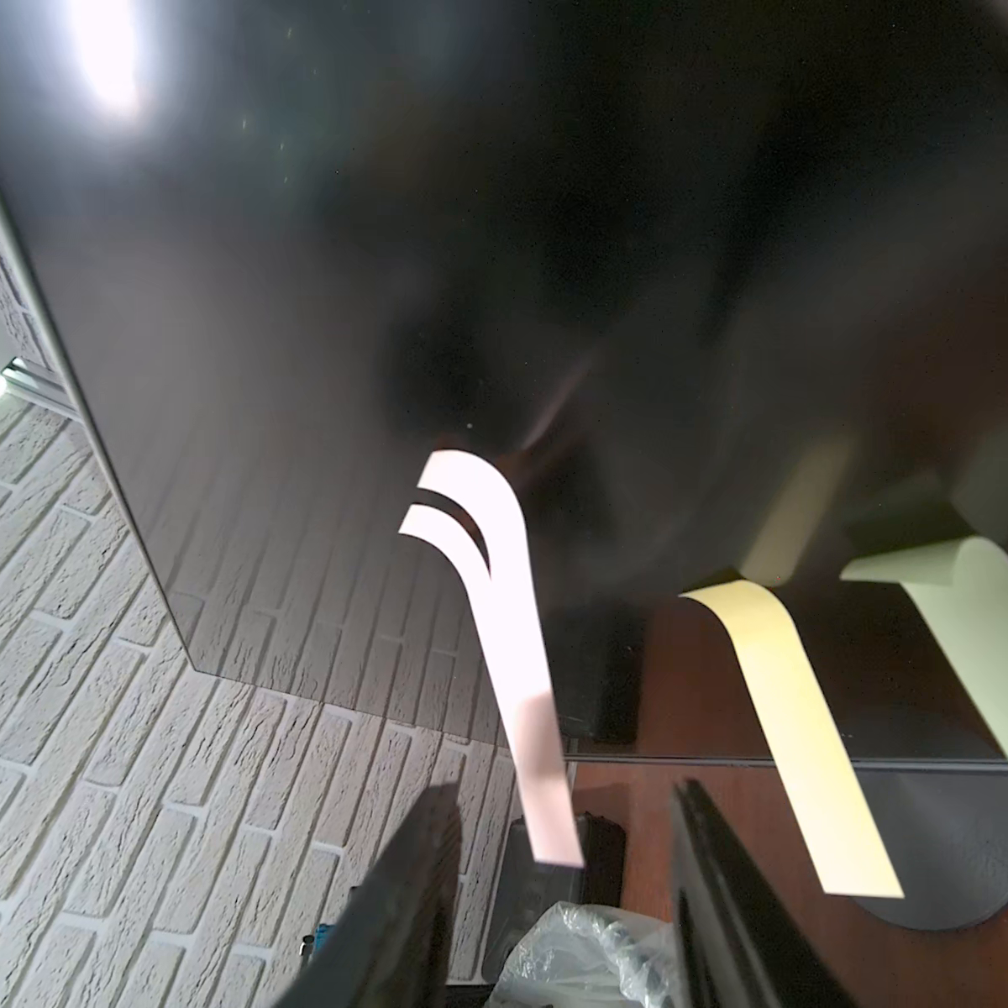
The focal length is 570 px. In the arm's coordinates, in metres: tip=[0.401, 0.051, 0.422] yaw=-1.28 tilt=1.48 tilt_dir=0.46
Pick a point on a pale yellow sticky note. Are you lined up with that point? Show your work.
Pale yellow sticky note: pixel (790, 705)
Spot straight below the gripper: (569, 817)
Offset right in the image ≈ 0.009 m
Offset up in the image ≈ 0.034 m
Image right, in the arm's axes = (cos(yaw), sin(yaw)) = (cos(-1.28), sin(-1.28)) = (0.287, -0.958)
Image up, in the arm's axes = (-sin(yaw), cos(yaw)) = (0.958, 0.287)
Move = offset right × image right + offset up × image up = 0.009 × (0.287, -0.958) + 0.034 × (0.958, 0.287) = (0.035, 0.001) m
Target = tip + move = (0.401, 0.051) + (0.035, 0.001) = (0.436, 0.052) m
Length of the move = √(0.035² + 0.001²) = 0.035 m
Lined up (within 0.02 m)? 0.035 ≥ 0.02, so no
